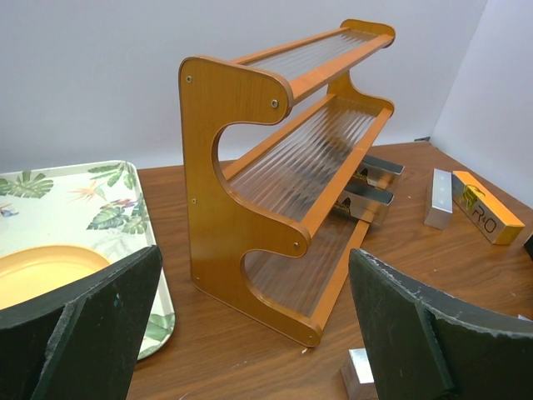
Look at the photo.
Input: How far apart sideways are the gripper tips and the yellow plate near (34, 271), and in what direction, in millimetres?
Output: Close to 308 mm left.
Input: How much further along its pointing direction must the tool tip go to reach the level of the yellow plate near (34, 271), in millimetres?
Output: Approximately 139 mm.
